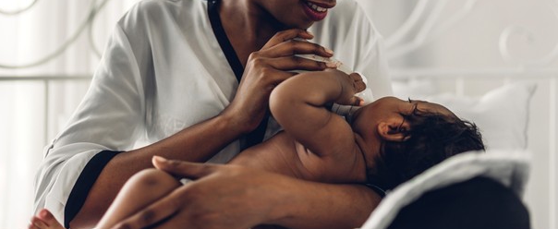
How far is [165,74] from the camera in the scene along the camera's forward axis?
1.07 metres

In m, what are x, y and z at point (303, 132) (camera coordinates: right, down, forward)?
(0.03, 0.02, 0.85)

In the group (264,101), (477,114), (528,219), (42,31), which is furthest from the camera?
(42,31)

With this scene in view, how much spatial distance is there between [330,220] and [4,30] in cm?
110

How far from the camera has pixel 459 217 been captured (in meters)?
0.74

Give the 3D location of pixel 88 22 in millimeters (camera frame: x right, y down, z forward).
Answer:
(-466, -225, 1561)

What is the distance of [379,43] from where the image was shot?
46.6 inches

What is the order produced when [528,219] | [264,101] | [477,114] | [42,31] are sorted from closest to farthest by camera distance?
1. [528,219]
2. [264,101]
3. [477,114]
4. [42,31]

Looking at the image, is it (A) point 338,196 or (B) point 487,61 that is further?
(B) point 487,61

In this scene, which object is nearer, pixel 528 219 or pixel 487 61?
pixel 528 219

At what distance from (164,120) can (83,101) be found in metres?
0.14

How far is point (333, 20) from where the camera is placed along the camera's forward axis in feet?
3.78

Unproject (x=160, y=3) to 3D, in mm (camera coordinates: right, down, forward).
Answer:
(-208, -195, 1117)

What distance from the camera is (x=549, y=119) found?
1618 millimetres

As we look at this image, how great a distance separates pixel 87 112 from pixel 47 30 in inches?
25.9

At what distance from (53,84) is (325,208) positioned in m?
1.03

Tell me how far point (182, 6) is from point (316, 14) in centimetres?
27

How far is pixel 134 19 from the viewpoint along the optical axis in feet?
3.59

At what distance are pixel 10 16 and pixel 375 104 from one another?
99 cm

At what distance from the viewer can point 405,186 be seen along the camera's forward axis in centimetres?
73

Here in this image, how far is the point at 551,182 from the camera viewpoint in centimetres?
161

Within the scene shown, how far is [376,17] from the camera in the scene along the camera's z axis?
1693mm
